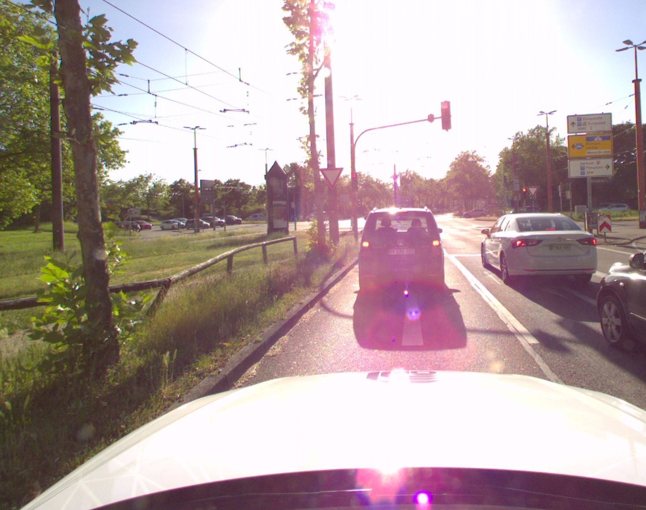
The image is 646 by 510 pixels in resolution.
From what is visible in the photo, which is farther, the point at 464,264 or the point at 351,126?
the point at 351,126

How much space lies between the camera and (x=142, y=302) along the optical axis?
166 inches

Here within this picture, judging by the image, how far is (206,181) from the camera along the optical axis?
57311mm

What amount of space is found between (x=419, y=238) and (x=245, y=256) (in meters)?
8.72

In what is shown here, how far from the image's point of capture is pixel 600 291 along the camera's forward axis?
4.67 meters

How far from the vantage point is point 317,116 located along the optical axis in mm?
12499

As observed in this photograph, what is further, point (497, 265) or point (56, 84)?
point (497, 265)

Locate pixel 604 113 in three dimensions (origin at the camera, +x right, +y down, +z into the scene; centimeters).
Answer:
(1434, -707, 1908)

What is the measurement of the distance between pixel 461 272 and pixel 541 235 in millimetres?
2816

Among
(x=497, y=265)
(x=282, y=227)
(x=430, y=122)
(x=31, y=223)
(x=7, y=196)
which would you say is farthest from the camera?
(x=31, y=223)

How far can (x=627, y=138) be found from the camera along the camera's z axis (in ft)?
181

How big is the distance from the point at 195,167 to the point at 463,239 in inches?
1577

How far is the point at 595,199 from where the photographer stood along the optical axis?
206 ft

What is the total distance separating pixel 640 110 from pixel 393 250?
27.8 m

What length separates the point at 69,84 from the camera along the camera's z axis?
391 centimetres

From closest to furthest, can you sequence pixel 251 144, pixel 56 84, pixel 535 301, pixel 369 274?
pixel 56 84
pixel 535 301
pixel 369 274
pixel 251 144

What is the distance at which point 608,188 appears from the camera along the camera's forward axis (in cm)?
5822

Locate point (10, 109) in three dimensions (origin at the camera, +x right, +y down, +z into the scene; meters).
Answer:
(-16.29, -7.78, 25.21)

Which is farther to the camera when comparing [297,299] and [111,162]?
[111,162]

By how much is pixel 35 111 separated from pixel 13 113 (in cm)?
511

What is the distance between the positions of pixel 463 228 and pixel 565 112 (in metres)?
16.9

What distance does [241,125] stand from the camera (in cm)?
2292

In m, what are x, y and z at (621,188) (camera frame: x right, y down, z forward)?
(44.95, -9.47, 57.00)
